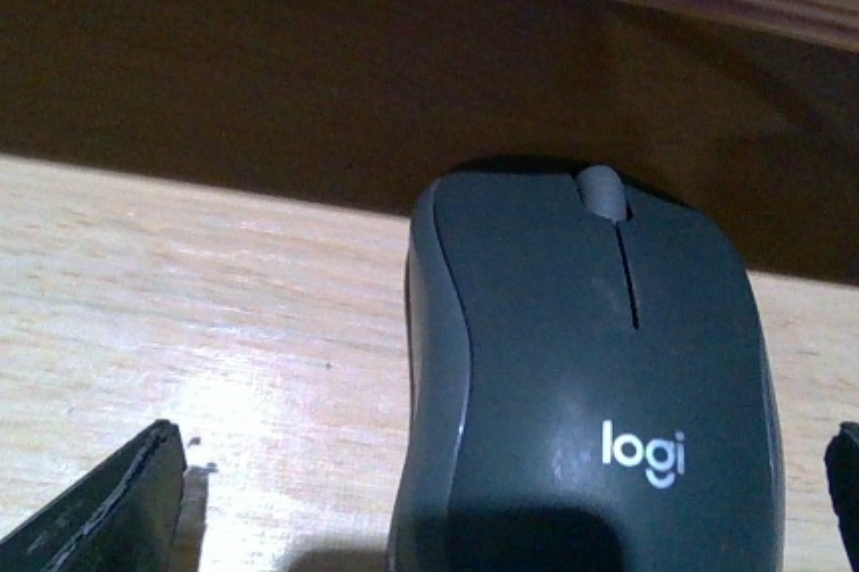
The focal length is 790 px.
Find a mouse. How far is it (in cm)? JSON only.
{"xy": [585, 549], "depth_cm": 9.5}
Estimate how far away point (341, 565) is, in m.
0.118
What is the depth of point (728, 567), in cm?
9.8
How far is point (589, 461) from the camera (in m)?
0.099
